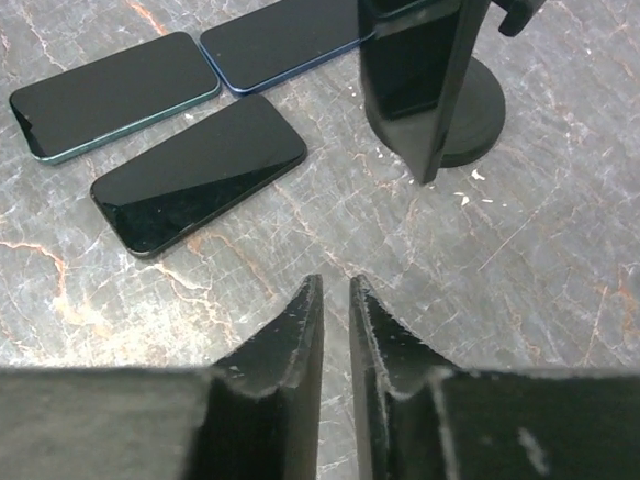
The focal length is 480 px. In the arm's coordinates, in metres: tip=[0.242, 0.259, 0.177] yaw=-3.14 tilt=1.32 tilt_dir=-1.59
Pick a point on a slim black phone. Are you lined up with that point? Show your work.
Slim black phone: at (270, 44)
Spot straight below the gripper: (315, 366)
Gap right in the image ≈ -0.045 m
Gap up in the image ≈ 0.257 m
Image right, in the arm's axes = (cos(yaw), sin(yaw)) = (cos(-3.14), sin(-3.14)) = (-1.000, -0.002)
Image up, in the arm's axes = (-sin(yaw), cos(yaw)) = (0.002, -1.000)
Move = gap right × image right + gap up × image up = -0.045 × (-1.000, -0.002) + 0.257 × (0.002, -1.000) = (0.046, -0.257) m
New position = tip + move = (0.242, 0.259) + (0.046, -0.257) = (0.288, 0.002) m
Length of the move = √(0.046² + (-0.257)²) = 0.261 m
Lined up (within 0.02 m)? 0.261 ≥ 0.02, so no
